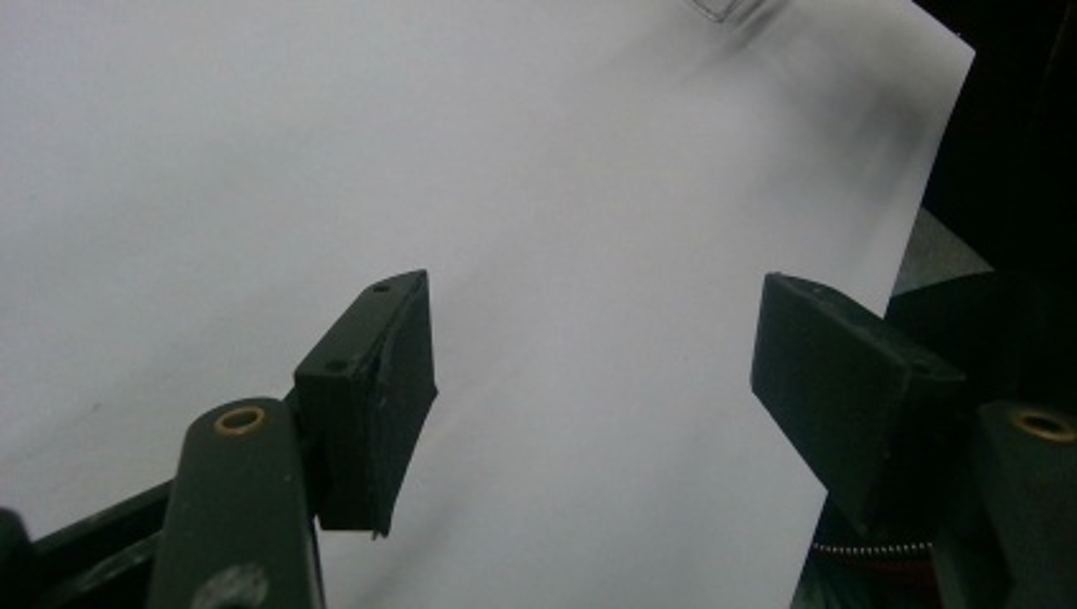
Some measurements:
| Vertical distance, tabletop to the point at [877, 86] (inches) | 0.0 |
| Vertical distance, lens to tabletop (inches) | 6.3 |
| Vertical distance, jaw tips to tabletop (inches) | 2.7 |
